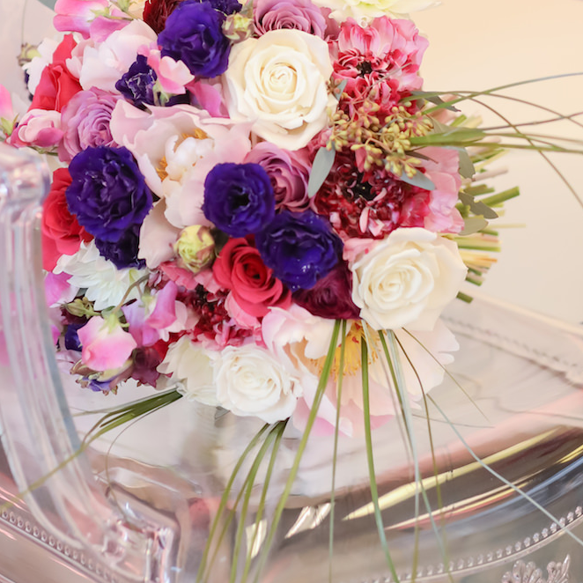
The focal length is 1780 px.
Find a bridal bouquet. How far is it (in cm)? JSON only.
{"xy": [247, 172], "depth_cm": 92.8}
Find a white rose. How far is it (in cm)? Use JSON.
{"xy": [280, 86], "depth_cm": 94.4}
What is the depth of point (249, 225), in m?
0.918
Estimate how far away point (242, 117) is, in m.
0.954
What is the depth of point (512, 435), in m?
1.049
